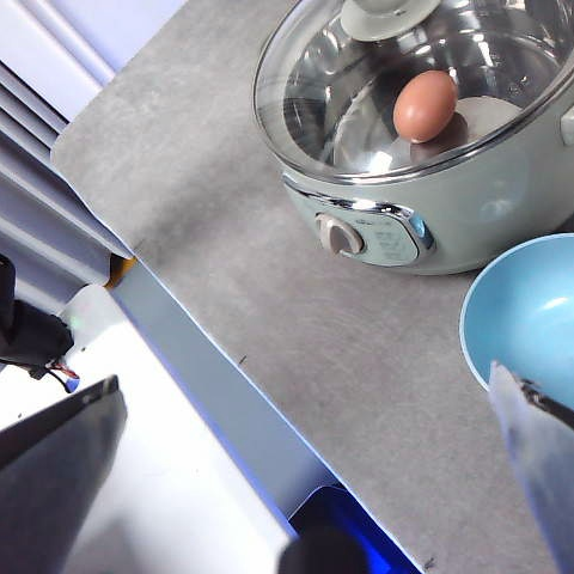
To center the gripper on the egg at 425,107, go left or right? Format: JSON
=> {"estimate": "right"}
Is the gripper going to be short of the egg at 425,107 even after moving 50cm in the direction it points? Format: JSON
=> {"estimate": false}
